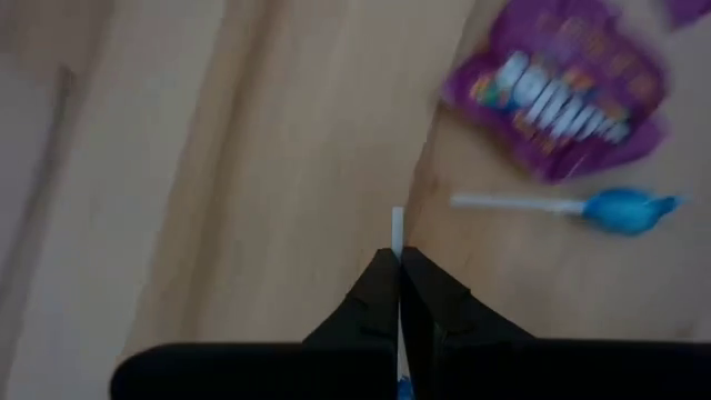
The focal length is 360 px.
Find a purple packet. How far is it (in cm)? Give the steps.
Position in the image: (561, 85)
Edges: (493, 26), (648, 153)
Size in pixels = sqrt((648 - 493)**2 + (153 - 26)**2) = 200 px
Actual size ~ 8.0 cm
Depth = focal length * actual size / size in pixels = 360 * 8.0 / 200 = 14.4 cm
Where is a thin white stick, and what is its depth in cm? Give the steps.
Position in the image: (559, 206)
Edges: (450, 199), (584, 207)
Size in pixels = sqrt((584 - 450)**2 + (207 - 199)**2) = 134 px
Actual size ~ 5.2 cm
Depth = focal length * actual size / size in pixels = 360 * 5.2 / 134 = 14.0 cm
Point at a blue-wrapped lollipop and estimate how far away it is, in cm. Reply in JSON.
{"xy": [623, 210], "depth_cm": 13.6}
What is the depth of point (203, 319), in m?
0.149
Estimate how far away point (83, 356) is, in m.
0.148
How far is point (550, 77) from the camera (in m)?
0.135
